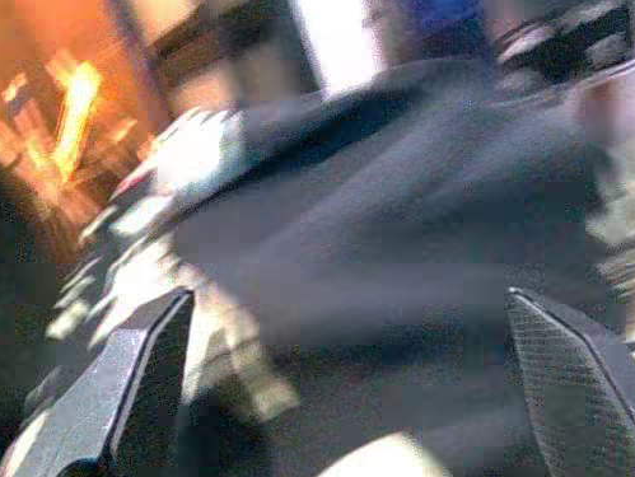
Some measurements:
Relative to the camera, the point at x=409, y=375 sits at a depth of 4.2 inches.
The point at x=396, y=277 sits 4.6 inches from the camera.
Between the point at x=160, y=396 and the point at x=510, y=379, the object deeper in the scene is the point at x=510, y=379.
